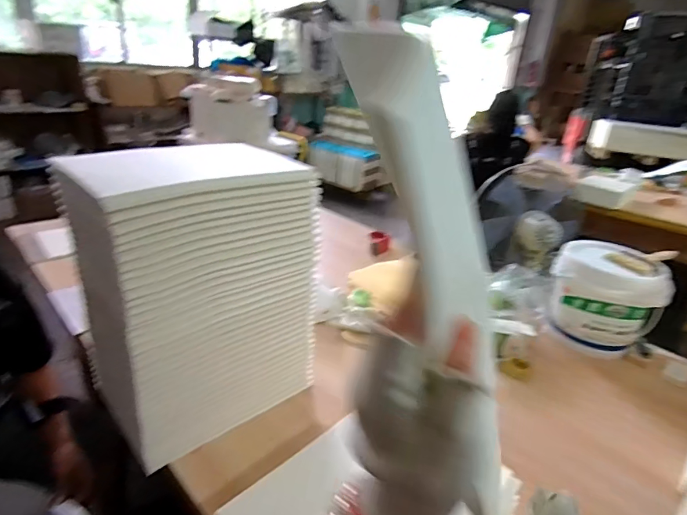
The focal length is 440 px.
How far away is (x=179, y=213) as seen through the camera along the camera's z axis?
0.664m

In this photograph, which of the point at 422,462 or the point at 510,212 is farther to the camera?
the point at 510,212

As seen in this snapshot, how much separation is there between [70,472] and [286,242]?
0.657m

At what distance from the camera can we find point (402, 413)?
0.639ft

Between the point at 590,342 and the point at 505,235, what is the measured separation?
1.687 ft

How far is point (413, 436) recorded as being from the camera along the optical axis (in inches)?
7.70

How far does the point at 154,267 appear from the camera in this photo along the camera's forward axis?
0.650 meters

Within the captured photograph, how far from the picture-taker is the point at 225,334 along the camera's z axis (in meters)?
0.776

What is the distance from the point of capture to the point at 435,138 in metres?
0.228

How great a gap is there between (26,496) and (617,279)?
6.645 feet

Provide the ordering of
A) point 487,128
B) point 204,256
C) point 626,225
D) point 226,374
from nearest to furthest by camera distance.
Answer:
point 204,256 → point 226,374 → point 626,225 → point 487,128

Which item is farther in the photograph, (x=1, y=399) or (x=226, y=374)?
(x=1, y=399)

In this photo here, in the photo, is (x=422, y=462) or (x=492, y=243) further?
(x=492, y=243)

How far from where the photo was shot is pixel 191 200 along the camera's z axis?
67.8 centimetres

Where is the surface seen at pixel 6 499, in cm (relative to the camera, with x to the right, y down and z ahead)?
(-116.1, 83.4, 150.4)

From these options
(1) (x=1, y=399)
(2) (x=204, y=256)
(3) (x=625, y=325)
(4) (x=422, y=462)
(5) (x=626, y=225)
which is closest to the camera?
(4) (x=422, y=462)

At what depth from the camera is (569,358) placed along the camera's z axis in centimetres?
116.8

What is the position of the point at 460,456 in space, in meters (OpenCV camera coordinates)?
(0.053, 0.090, 0.198)

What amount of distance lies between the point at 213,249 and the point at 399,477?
0.581 meters

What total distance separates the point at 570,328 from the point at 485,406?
111.9 centimetres

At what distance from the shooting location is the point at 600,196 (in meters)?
2.253

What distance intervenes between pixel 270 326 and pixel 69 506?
0.513 meters

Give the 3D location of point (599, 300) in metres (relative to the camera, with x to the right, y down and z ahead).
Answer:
(0.646, 0.108, 1.105)
